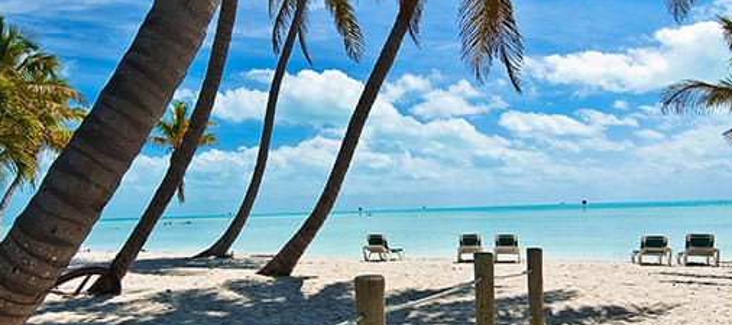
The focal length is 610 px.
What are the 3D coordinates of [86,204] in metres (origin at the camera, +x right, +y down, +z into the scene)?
(-1.11, 0.17, 2.42)

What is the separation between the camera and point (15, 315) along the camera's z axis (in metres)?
2.39

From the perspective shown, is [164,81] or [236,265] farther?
[236,265]

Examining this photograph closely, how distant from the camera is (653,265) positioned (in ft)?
43.9

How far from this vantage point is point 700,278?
998cm

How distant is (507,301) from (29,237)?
657 cm

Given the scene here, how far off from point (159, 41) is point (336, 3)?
11.5 metres

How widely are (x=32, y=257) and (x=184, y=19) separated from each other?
1.17m

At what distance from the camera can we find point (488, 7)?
9.65 m

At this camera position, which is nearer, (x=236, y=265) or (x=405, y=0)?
(x=405, y=0)

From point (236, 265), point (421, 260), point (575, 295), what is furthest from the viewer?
point (421, 260)

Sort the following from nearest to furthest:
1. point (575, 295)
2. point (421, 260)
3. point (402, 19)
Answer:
1. point (575, 295)
2. point (402, 19)
3. point (421, 260)

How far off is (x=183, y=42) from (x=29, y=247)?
1053 mm

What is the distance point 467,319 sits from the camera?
6776 millimetres

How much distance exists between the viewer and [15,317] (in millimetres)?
2396

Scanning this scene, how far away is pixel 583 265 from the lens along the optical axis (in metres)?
12.8

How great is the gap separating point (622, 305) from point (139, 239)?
21.6 feet

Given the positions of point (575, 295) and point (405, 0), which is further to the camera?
point (405, 0)

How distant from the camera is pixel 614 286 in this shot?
880 centimetres

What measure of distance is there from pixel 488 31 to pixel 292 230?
4895 cm

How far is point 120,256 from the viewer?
8.44m

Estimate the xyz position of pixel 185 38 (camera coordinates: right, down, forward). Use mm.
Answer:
(-798, -550, 2734)

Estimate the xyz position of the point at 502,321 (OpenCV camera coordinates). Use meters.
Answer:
(1.54, 1.79, 6.78)
